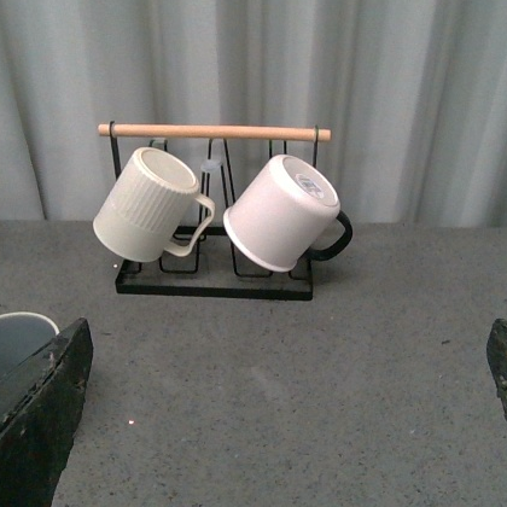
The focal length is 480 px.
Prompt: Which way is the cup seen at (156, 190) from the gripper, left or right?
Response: In this image, the cup seen at (156, 190) sits on the gripper's left.

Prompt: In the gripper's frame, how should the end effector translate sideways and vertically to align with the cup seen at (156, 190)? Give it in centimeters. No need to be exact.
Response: In the tool frame, pointing the fingers straight at the cup seen at (156, 190) calls for a shift of 9 centimeters left and 13 centimeters down.

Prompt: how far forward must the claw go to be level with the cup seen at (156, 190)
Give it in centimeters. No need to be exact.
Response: Projected onto the approach axis, the distance from the fingertips to the cup seen at (156, 190) comes to 34 centimeters.

